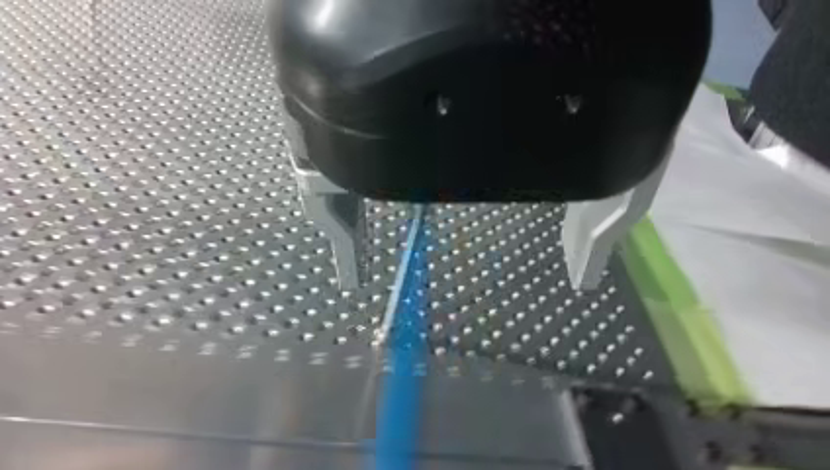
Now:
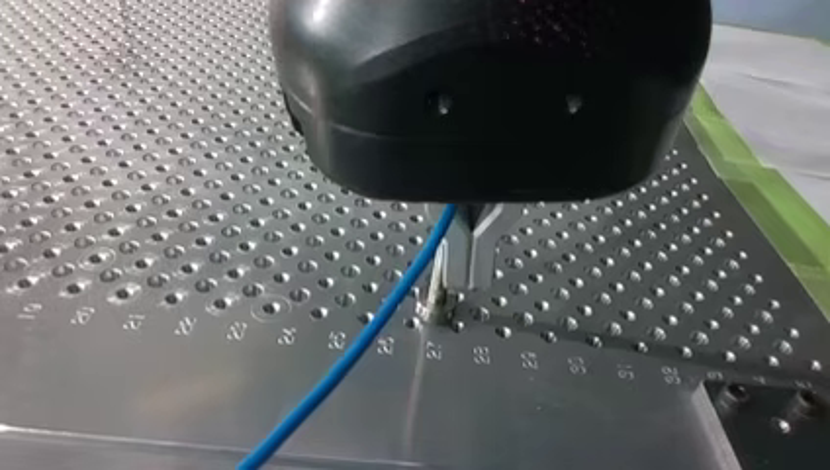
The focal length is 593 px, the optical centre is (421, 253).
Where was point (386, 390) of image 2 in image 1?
[354, 394]
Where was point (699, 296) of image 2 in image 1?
[576, 322]
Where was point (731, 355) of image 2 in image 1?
[590, 368]
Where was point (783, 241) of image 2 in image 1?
[643, 279]
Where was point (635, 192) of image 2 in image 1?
[538, 236]
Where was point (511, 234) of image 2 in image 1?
[445, 272]
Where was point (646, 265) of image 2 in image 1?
[541, 298]
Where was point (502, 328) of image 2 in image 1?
[435, 348]
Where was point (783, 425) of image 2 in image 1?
[616, 418]
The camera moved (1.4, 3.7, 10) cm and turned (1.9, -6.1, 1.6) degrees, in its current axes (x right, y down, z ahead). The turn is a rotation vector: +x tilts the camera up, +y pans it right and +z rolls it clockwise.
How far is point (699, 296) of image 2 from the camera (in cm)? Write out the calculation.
Same point in image 1: (576, 322)
Lens distortion: small
With the camera's turn undone = (576, 322) rotated by (-1.9, 6.1, -1.6) degrees = (649, 339)
Shift in x = 649 - 699 = -50 px
Pixels from centre = 649 - 421 = 228 px
Depth = (focal length × move right - pixels from centre × move ahead) / shift = (593 × 1.4 - 228 × 10) / (-50) = (830.2 - 2280) / (-50) = -1449.8 / (-50) = 29.0 cm
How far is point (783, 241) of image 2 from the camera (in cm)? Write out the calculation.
Same point in image 1: (643, 279)
Lens distortion: small
With the camera's turn undone = (643, 279) rotated by (-1.9, 6.1, -1.6) degrees = (720, 293)
Shift in x = 720 - 783 = -63 px
Pixels from centre = 720 - 421 = 299 px
Depth = (focal length × move right - pixels from centre × move ahead) / shift = (593 × 1.4 - 299 × 10) / (-63) = (830.2 - 2990) / (-63) = -2159.8 / (-63) = 34.3 cm
